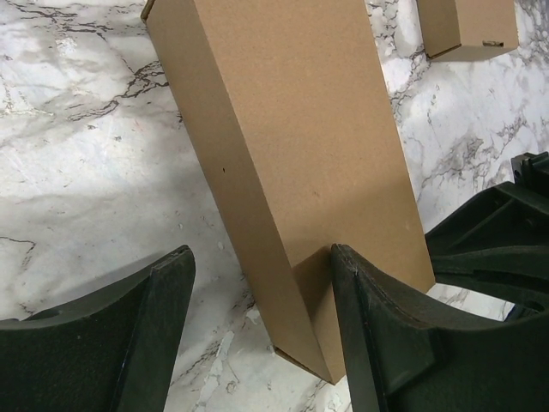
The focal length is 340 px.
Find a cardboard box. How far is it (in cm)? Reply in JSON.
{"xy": [277, 83], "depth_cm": 13.3}
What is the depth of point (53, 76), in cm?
13.2
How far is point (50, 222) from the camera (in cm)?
13.0
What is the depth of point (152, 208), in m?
0.154
